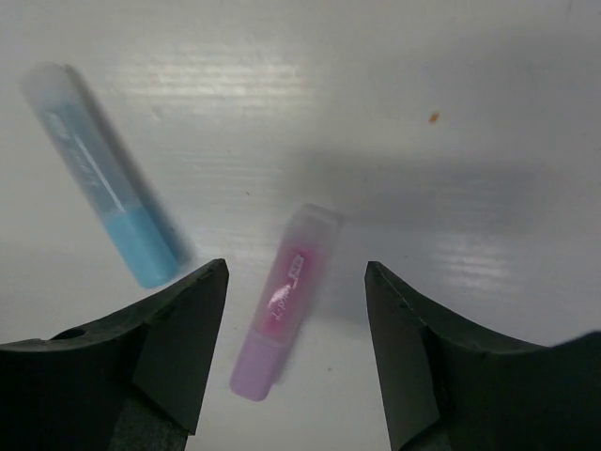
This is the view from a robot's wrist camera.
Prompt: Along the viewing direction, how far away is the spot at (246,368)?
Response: 22.0 cm

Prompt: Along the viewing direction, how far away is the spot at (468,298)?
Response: 18.7 cm

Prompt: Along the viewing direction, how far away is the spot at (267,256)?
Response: 19.5 cm

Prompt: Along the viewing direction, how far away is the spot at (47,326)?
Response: 23.5 cm

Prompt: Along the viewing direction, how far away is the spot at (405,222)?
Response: 17.8 cm

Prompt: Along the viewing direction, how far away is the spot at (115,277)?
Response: 21.4 cm

